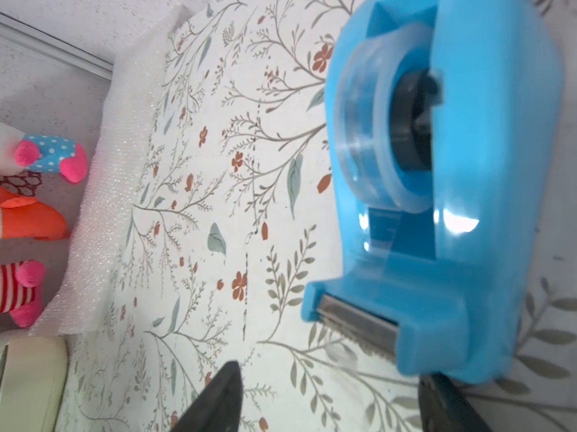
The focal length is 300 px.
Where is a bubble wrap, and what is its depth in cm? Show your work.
Location: (77, 305)
Edges: (63, 334), (162, 20)
Size in the image = sqrt((162 - 63)^2 + (334 - 20)^2) = 329 px
Real size ≈ 45.4 cm
Distance = focal length * real size / size in the image = 300 * 45.4 / 329 = 41.4 cm
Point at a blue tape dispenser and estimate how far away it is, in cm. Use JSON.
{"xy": [444, 88], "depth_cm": 6.8}
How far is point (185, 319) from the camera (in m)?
0.227
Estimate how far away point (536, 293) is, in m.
0.083
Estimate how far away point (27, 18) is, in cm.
53.6
